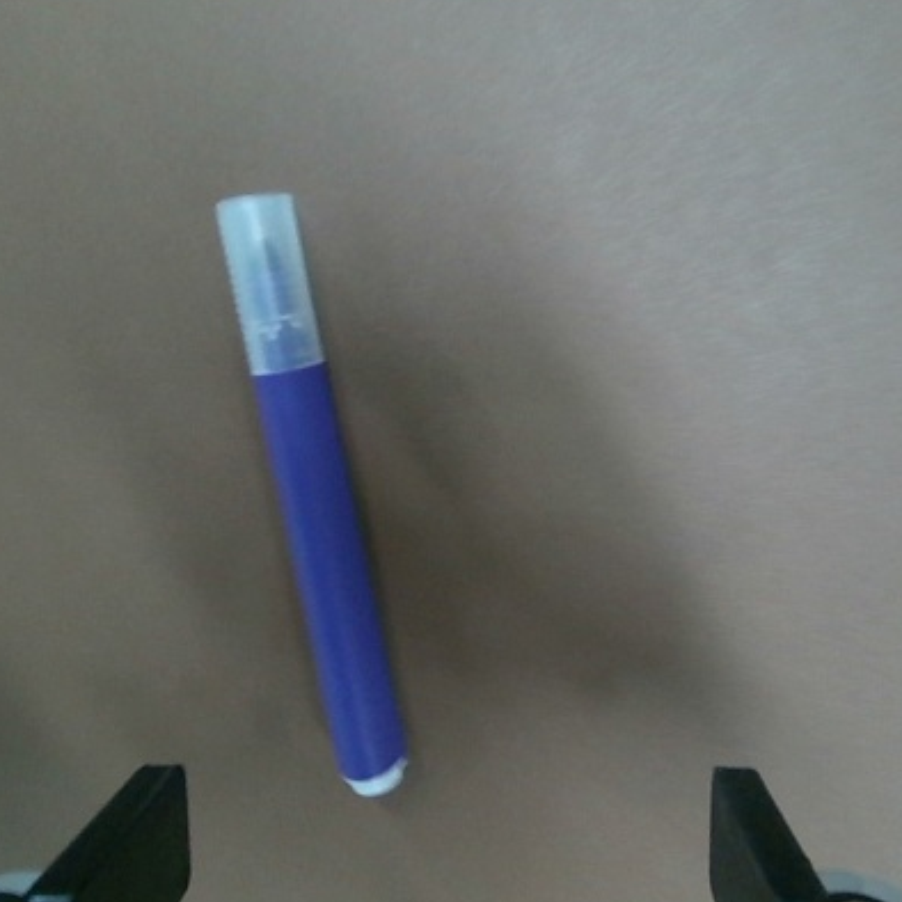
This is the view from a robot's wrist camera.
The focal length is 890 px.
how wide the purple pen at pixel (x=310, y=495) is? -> 1.6 cm
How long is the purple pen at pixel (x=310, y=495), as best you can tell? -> 13.7 cm
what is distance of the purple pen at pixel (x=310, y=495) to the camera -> 19.0 cm
